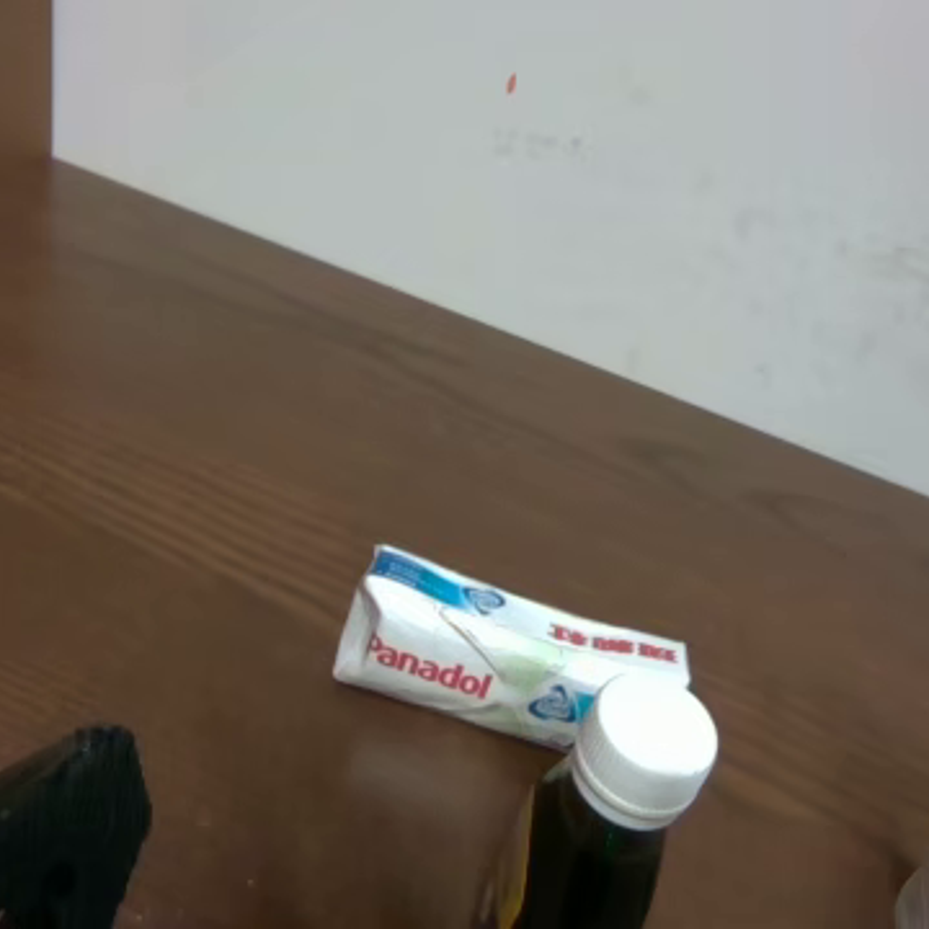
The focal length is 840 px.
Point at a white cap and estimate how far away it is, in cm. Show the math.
Location: (646, 749)
Edges: (610, 819), (677, 685)
Span in the image = sqrt((677 - 610)^2 + (819 - 685)^2) = 150 px
True span: about 3.3 cm
Depth = focal length * true span / span in the image = 840 * 3.3 / 150 = 18.5 cm
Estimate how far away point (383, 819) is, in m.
0.274
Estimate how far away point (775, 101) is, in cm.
52.5
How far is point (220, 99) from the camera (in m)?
0.626
